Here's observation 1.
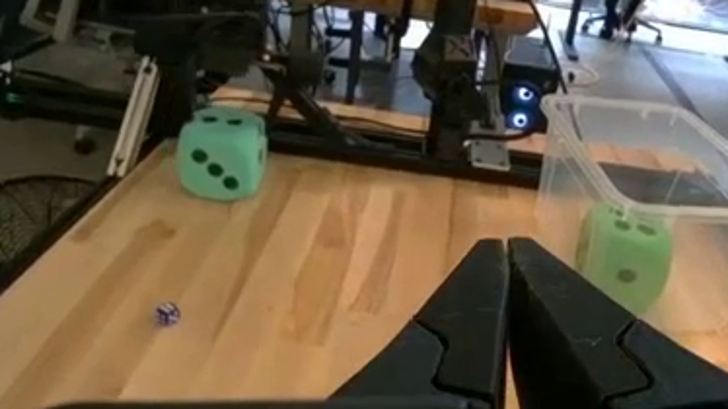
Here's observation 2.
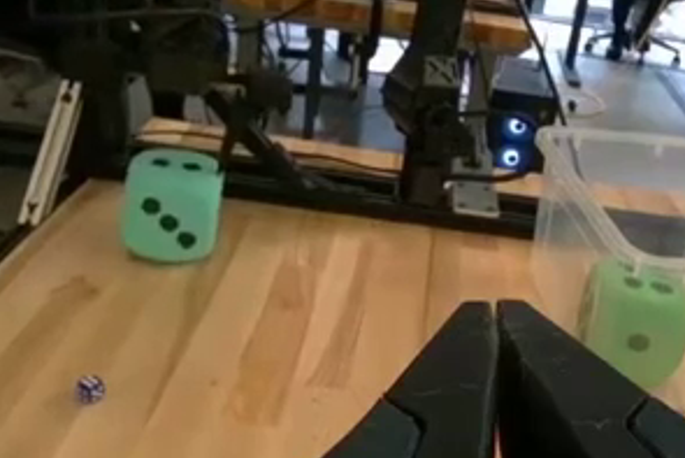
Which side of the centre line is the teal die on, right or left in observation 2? left
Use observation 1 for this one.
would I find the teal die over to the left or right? left
